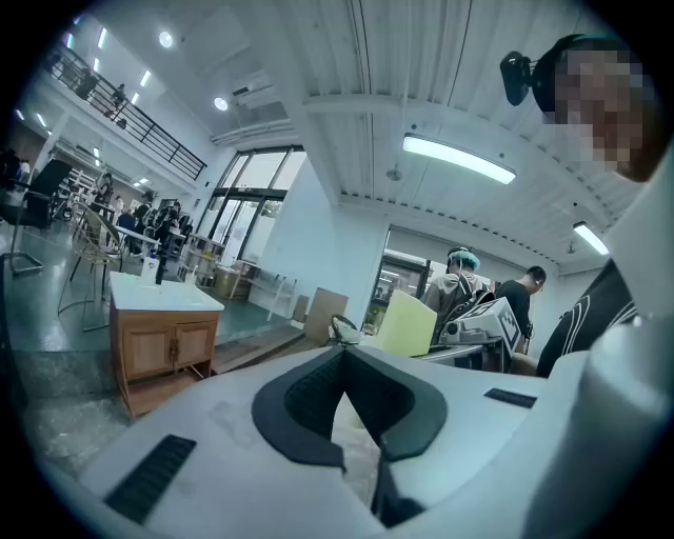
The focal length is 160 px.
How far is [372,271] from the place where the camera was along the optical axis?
2.72 meters

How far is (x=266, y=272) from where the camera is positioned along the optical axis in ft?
9.31

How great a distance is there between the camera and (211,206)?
4248 millimetres

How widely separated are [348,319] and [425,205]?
7.954ft

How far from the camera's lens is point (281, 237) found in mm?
3148

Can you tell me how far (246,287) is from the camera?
284.0 centimetres

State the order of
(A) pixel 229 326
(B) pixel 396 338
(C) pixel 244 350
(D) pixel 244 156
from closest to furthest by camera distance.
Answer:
1. (B) pixel 396 338
2. (C) pixel 244 350
3. (A) pixel 229 326
4. (D) pixel 244 156

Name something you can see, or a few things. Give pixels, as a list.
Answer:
- cabinet (162, 346)

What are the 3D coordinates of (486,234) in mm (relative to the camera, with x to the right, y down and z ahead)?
(2823, -660, 2408)

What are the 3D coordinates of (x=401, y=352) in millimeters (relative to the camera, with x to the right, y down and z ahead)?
(62, 85, 144)

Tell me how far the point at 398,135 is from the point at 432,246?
79.64 inches

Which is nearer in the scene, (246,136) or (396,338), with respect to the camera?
(396,338)

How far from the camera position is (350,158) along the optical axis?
202.6cm

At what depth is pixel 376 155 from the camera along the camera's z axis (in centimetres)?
182.5

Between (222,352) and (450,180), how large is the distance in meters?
3.31

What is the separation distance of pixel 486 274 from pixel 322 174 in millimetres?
3451

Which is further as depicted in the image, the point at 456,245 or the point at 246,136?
the point at 246,136

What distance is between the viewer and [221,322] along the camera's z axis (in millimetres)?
1562
